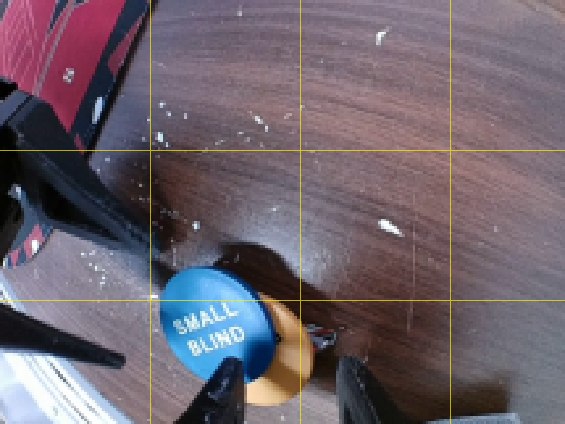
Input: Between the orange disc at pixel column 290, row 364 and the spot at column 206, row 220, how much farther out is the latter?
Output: 0.025 metres
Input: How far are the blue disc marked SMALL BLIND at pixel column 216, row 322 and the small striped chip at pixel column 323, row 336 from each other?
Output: 0.039 metres
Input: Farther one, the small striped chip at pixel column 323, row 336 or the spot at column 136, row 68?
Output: the spot at column 136, row 68
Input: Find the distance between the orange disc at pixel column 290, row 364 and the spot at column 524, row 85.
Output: 0.129 metres
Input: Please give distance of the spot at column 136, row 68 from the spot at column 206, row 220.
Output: 0.090 metres
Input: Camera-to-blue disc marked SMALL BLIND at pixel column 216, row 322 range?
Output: 0.099 metres
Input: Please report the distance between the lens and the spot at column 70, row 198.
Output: 0.093 metres
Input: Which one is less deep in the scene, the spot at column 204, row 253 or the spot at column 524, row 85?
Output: the spot at column 524, row 85
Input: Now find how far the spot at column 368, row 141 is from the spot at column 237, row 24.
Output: 0.076 metres
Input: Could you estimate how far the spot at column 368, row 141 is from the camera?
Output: 0.097 metres
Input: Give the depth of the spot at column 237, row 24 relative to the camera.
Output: 0.111 metres
